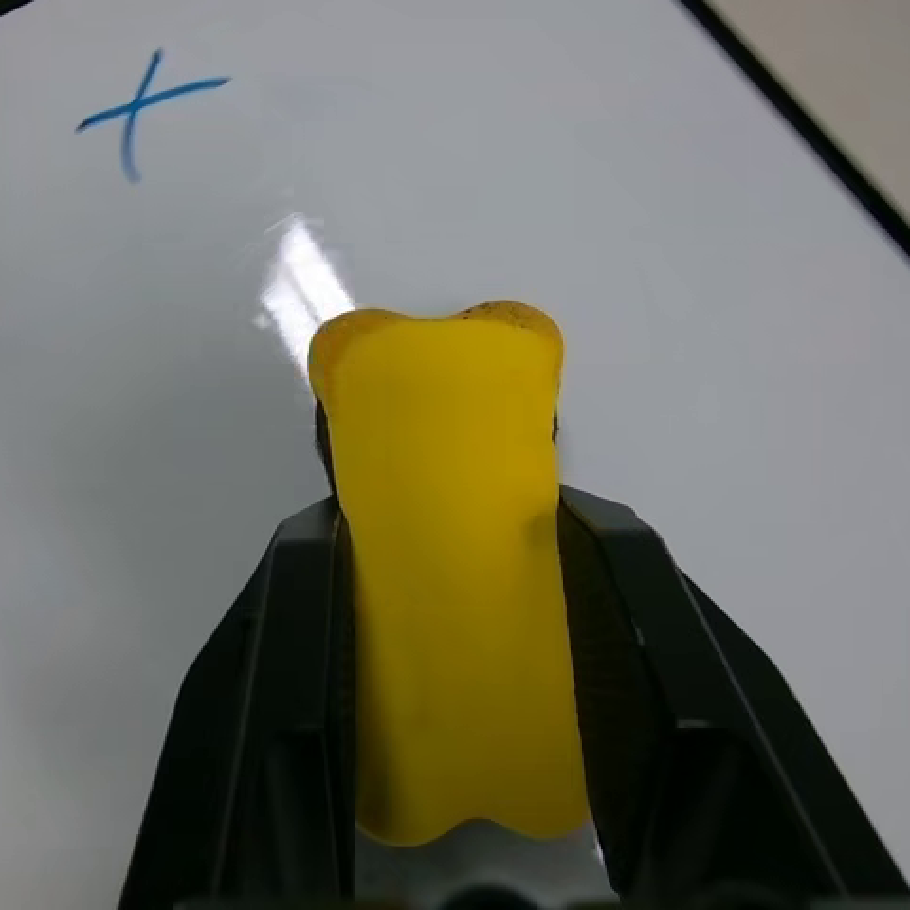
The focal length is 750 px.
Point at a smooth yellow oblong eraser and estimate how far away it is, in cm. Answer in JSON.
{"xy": [442, 406], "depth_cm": 9.5}
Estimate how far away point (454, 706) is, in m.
0.086
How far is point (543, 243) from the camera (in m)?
0.142
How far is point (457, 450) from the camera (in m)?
0.094
